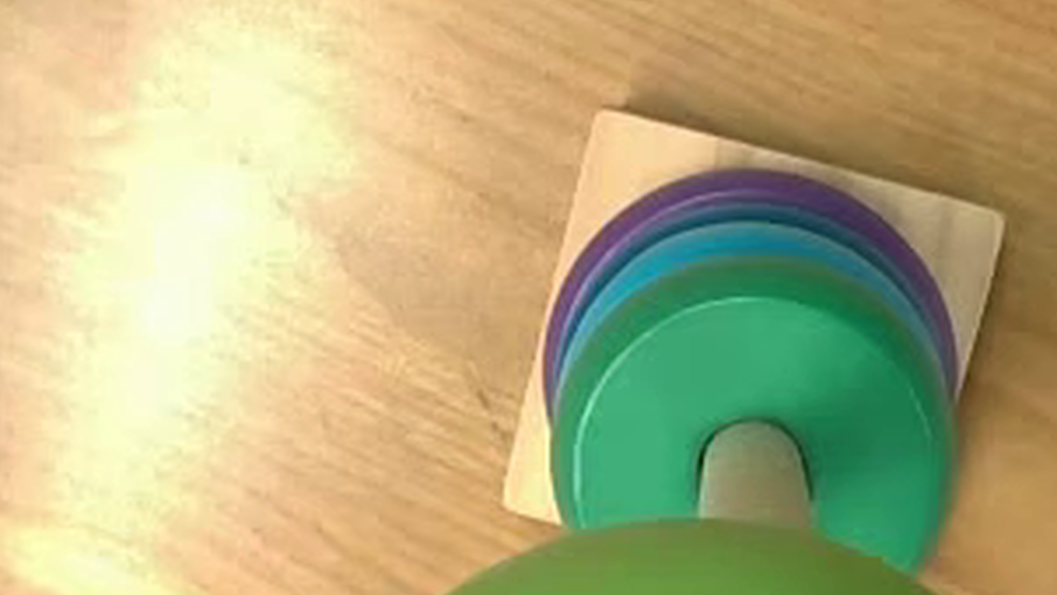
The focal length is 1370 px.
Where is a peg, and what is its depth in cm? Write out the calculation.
Position in the image: (750, 477)
Edges: (701, 474), (803, 474)
Size in the image = 803 - 701 = 102 px
Physical size: about 1.3 cm
Distance = focal length * physical size / size in the image = 1370 * 1.3 / 102 = 17.5 cm
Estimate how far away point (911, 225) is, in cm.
26.8
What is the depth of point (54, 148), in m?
0.29
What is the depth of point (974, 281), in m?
0.27
